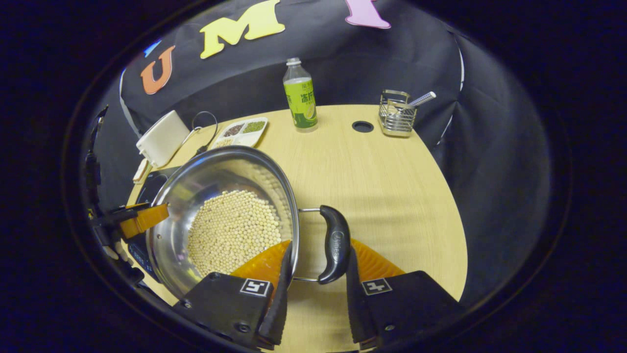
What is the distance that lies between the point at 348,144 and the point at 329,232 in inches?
10.40

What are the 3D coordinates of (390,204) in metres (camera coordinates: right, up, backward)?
(0.124, -0.045, -0.236)

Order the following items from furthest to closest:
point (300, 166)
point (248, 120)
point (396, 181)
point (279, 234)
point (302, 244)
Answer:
point (248, 120) → point (300, 166) → point (396, 181) → point (302, 244) → point (279, 234)

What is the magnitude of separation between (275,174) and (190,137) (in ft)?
1.992

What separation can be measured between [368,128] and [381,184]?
7.61 inches

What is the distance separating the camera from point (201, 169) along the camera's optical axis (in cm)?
21.0

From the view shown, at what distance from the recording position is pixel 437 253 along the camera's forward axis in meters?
0.167

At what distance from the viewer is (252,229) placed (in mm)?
200

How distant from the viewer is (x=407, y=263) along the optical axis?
17.1 cm

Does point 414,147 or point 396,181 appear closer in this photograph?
point 396,181

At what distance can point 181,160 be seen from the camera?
383 millimetres

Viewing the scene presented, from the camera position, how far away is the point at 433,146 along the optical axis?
0.689 meters

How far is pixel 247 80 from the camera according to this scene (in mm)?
438

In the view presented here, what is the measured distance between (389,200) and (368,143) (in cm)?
16.3

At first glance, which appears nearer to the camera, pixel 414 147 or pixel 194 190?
pixel 194 190

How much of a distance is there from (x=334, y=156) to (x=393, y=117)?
17.8 centimetres

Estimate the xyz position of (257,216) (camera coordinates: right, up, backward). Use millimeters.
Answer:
(-84, -59, -210)

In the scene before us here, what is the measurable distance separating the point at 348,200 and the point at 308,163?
119 mm

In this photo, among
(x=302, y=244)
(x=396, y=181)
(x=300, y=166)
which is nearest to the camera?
(x=302, y=244)

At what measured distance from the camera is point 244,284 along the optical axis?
6.2 cm

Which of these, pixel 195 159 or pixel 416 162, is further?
pixel 416 162

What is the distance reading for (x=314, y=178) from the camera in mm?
288

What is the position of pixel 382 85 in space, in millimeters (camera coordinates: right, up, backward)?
(263, 426, -467)
